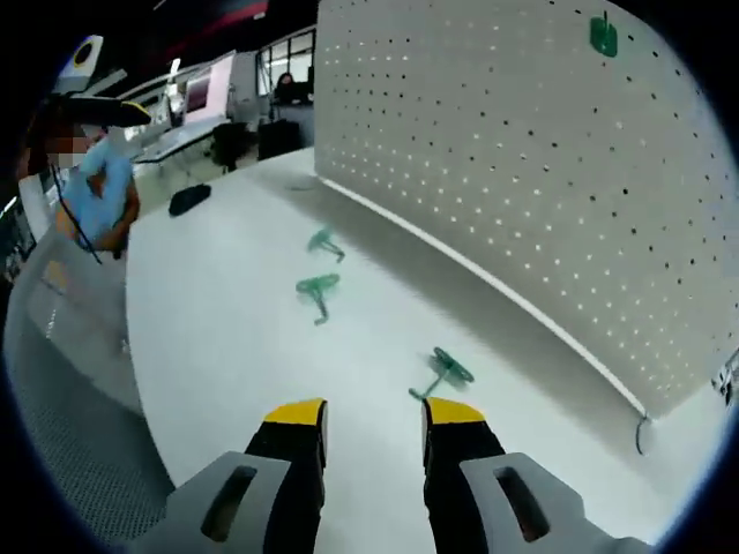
| nearer item, pixel [374, 481] vs pixel [494, 361] | pixel [374, 481] |
| straight-line distance pixel [449, 332] to pixel [374, 481] (millimetres) | 147 |
| measured depth of pixel [549, 249] (millimetres) | 197 |
